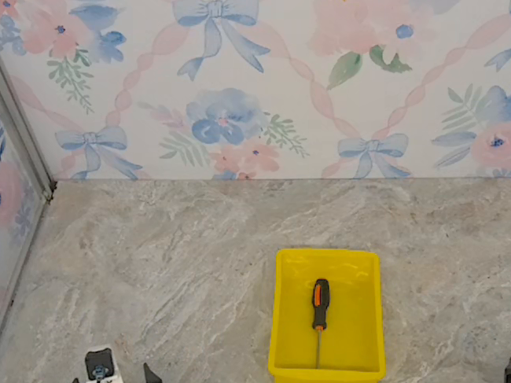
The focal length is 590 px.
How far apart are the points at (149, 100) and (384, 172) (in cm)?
50.0
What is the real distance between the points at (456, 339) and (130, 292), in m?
0.581
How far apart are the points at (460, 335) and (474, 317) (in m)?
0.048
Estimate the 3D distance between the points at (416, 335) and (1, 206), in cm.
79.5
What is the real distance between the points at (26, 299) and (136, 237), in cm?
22.4
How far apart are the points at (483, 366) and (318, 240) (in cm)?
38.0
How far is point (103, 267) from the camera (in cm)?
109.4
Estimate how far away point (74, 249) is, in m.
1.124
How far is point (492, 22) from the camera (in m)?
0.984
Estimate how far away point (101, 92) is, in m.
1.095
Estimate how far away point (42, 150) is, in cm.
119.5
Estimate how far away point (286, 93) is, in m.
1.095
